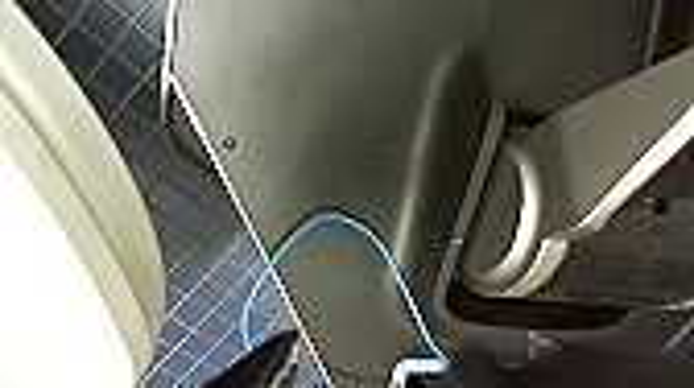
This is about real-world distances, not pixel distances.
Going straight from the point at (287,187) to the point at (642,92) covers 22.3 cm.
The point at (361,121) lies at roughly 28.4 cm from the camera.
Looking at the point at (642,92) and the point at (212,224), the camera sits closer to the point at (642,92).
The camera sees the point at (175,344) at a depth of 70.9 cm.
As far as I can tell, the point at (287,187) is 28.5 cm from the camera.
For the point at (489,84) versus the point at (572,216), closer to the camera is the point at (572,216).
